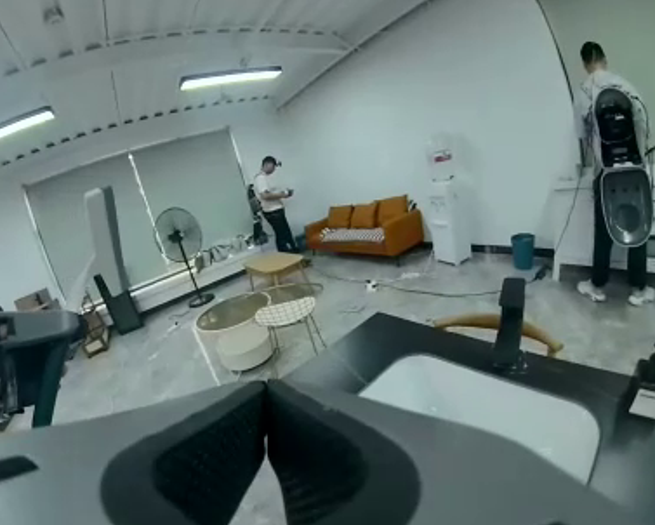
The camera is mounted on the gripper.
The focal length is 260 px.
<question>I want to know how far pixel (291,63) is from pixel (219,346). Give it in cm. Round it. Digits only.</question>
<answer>357</answer>
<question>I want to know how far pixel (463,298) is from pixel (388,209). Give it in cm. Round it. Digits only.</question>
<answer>156</answer>
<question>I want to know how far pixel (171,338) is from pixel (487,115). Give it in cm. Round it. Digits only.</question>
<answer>390</answer>
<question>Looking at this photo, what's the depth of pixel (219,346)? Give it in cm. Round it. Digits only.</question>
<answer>172</answer>
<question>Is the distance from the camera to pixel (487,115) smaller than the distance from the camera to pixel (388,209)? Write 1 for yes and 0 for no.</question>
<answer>1</answer>
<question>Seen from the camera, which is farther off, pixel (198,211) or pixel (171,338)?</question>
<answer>pixel (198,211)</answer>
